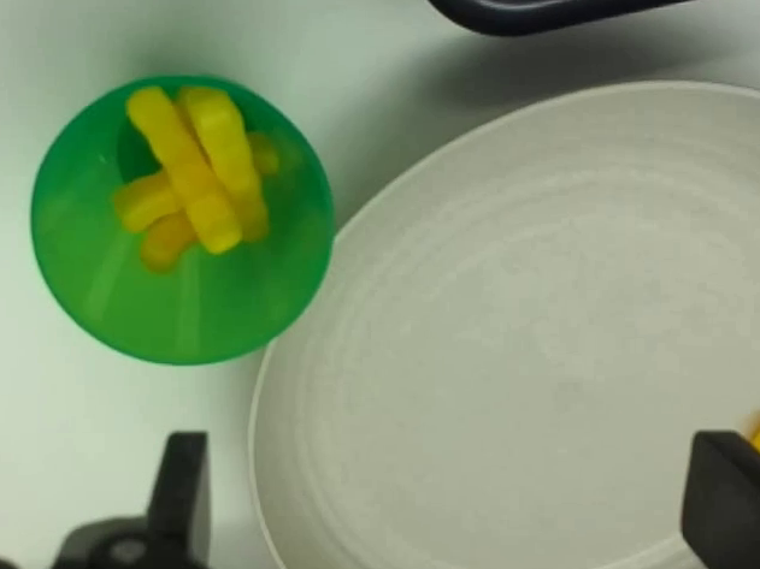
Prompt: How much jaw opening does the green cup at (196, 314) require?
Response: approx. 0.080 m

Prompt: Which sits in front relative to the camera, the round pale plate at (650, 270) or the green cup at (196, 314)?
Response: the green cup

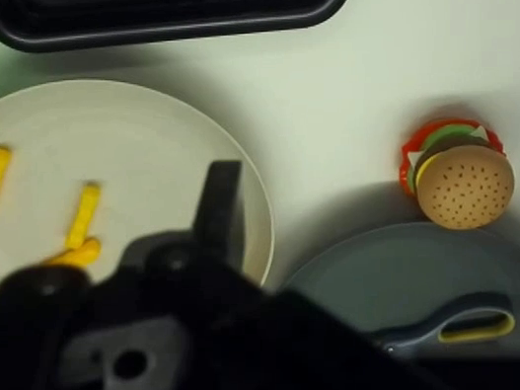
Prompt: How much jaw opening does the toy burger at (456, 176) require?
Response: approx. 0.082 m

